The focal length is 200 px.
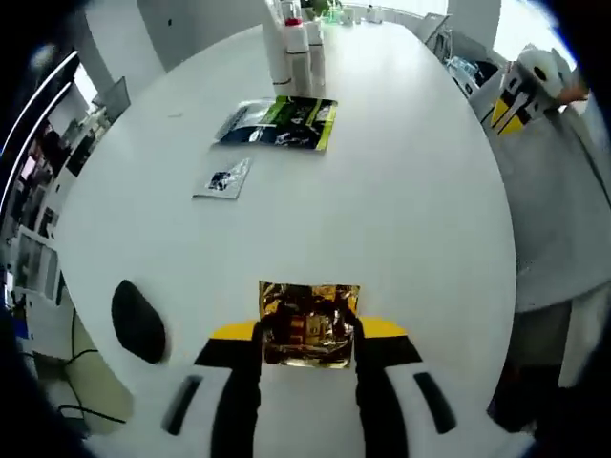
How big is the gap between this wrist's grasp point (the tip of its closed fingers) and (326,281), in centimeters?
3.7

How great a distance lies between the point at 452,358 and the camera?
0.379 feet

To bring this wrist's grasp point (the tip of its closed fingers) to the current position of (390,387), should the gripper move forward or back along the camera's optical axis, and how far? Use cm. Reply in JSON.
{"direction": "back", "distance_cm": 7.5}

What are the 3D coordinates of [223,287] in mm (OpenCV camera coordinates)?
(-74, 51, 159)

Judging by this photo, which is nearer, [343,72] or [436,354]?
[436,354]

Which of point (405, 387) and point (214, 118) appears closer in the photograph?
point (405, 387)

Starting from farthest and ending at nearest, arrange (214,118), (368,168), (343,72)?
(343,72), (214,118), (368,168)

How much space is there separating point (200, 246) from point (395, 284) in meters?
0.181

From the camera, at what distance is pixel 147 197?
0.701ft

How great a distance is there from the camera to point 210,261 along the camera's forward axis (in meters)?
0.170

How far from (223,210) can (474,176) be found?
0.993 ft

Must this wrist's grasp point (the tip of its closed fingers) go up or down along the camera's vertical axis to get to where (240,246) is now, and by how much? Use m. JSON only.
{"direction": "up", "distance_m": 0.035}

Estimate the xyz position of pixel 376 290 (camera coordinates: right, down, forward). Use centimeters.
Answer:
(5.4, 4.9, 15.0)

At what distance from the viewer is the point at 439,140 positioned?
0.699 feet

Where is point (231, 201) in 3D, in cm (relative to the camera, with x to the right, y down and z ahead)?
(-7.9, -2.8, 19.4)

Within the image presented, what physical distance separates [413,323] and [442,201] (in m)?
0.126

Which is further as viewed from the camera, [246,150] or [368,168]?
[246,150]

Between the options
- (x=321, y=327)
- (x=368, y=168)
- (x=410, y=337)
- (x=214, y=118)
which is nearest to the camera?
(x=321, y=327)

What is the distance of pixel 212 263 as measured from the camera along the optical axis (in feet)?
0.555

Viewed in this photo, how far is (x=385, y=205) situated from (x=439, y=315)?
11.3 cm

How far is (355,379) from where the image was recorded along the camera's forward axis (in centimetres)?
12.2

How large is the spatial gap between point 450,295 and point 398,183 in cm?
12.1

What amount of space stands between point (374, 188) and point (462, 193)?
11.2 centimetres

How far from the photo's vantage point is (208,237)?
0.591ft

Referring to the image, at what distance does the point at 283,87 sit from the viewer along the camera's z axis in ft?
0.785

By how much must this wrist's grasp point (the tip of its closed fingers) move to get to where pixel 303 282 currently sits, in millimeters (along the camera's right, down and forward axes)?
(-2, -7, 33)

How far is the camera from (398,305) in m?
0.143
